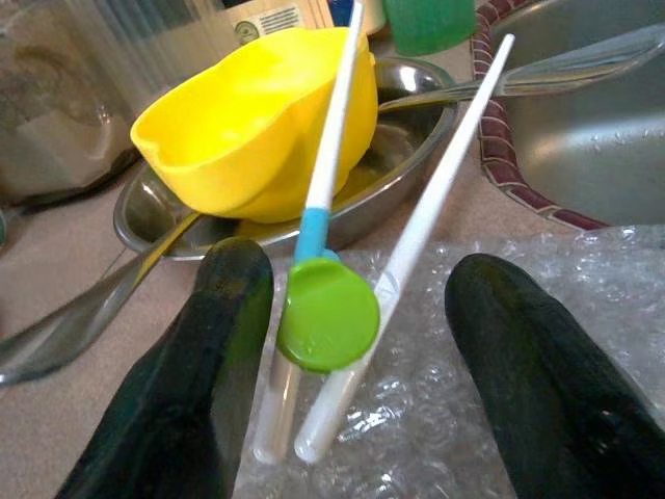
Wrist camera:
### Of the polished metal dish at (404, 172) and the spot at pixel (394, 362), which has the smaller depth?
The spot at pixel (394, 362) is in front.

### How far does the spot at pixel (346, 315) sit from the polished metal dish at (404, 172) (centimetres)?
It's about 7.0 centimetres.

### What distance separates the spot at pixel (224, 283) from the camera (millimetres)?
Around 82 millimetres.

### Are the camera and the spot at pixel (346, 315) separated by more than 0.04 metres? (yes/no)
Yes

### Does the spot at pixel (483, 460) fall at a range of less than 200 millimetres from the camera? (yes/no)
Yes

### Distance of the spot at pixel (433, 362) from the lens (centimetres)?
The spot at pixel (433, 362) sits about 10.3 centimetres away.

